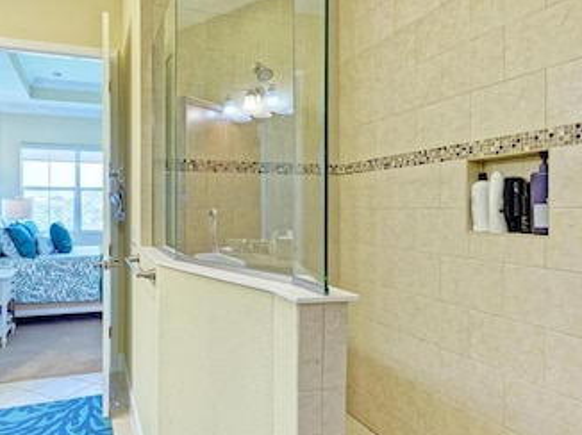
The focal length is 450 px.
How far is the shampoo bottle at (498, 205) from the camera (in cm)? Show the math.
Edge pixels: (495, 171), (498, 233)
Real size ~ 23.8 cm
Size in pixels = sqrt((498 - 495)**2 + (233 - 171)**2) = 62 px
Distance = focal length * real size / size in pixels = 450 * 23.8 / 62 = 172.7 cm
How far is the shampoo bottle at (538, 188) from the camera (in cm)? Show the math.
Edge pixels: (541, 152), (541, 235)
Real size ~ 28.6 cm
Size in pixels = 235 - 152 = 83 px
Distance = focal length * real size / size in pixels = 450 * 28.6 / 83 = 155.1 cm
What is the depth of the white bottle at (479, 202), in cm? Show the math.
Edge pixels: (480, 172), (480, 232)
Real size ~ 23.7 cm
Size in pixels = 232 - 172 = 60 px
Distance = focal length * real size / size in pixels = 450 * 23.7 / 60 = 177.8 cm
